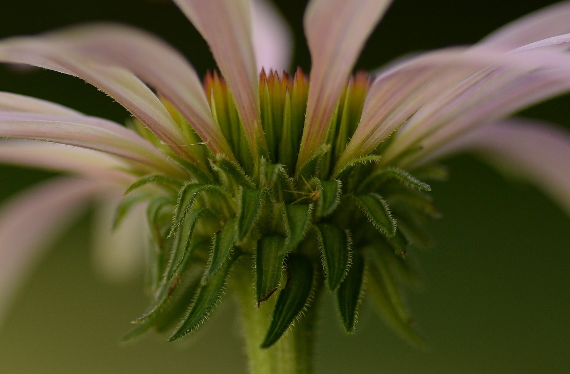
Give me the range from the camera to the pale pink petal near <423, 89>. Tell me briefly.
I'd estimate 8.6 cm.
